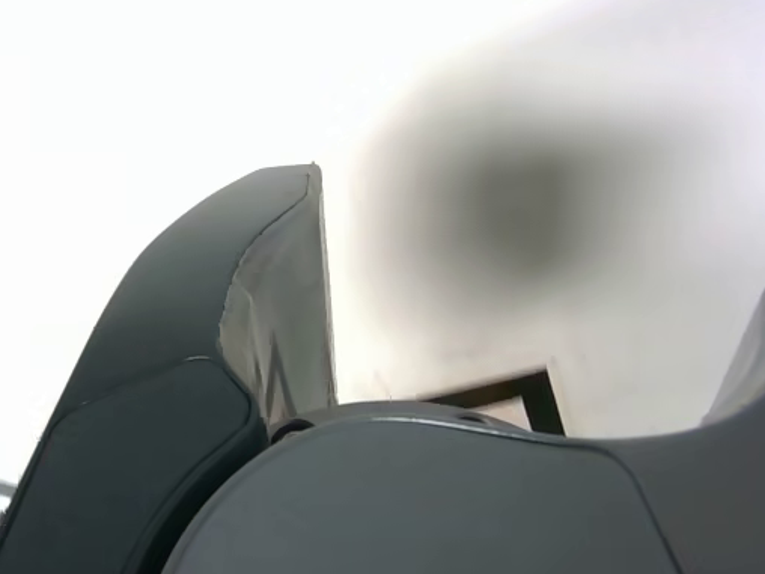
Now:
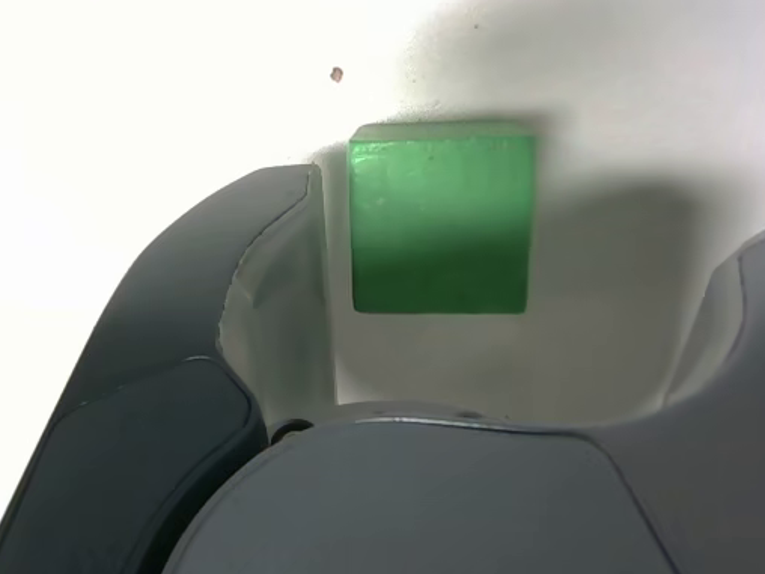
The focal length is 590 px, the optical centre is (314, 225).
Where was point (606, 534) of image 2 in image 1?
on the gripper
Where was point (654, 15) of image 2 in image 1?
out of view
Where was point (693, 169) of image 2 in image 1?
out of view
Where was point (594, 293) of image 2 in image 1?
out of view
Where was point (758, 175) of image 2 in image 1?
out of view
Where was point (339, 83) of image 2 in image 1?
out of view
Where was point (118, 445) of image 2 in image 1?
on the gripper
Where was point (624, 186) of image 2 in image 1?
out of view
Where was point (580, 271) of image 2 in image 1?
out of view
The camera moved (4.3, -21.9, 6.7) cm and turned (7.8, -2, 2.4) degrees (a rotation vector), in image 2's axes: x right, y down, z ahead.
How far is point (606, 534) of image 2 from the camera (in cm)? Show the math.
Match in image 1: it moves with the camera, so can't triangulate
Depth ≈ 5.1 cm
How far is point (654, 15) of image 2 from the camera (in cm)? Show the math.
Match in image 1: out of view, so can't triangulate
Depth ≈ 14.7 cm
